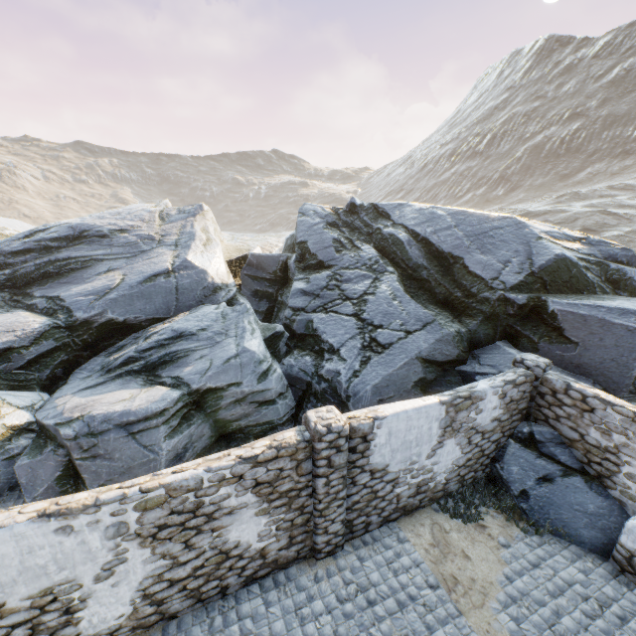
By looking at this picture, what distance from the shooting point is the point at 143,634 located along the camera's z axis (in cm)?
548

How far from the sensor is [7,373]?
10016 millimetres

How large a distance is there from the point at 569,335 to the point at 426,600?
796 cm

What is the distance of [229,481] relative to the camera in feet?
17.4

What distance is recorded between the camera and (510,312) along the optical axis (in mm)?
10281

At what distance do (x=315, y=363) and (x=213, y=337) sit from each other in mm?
3481

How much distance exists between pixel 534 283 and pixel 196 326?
11.5 m

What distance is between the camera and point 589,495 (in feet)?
23.7

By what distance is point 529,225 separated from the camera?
12180 mm

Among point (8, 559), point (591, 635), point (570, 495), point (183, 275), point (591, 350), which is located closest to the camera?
point (8, 559)

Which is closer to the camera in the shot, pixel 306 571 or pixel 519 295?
pixel 306 571

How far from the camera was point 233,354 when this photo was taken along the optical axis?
9445 mm

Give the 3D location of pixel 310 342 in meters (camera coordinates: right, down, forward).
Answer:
(-0.26, 0.86, 11.22)

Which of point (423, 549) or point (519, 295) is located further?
point (519, 295)

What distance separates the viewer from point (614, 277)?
11812 millimetres

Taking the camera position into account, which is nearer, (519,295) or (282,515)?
(282,515)

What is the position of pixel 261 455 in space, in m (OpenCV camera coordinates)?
(-0.96, 2.35, 5.43)

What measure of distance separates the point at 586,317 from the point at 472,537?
266 inches

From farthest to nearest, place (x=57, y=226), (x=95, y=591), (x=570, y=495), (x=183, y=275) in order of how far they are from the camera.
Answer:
(x=57, y=226) > (x=183, y=275) > (x=570, y=495) > (x=95, y=591)

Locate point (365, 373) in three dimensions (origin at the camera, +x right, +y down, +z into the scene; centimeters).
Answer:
(138, 161, 930)

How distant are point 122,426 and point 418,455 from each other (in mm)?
7085

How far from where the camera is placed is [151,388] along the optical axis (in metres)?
9.02

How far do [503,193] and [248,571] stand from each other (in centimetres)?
7486
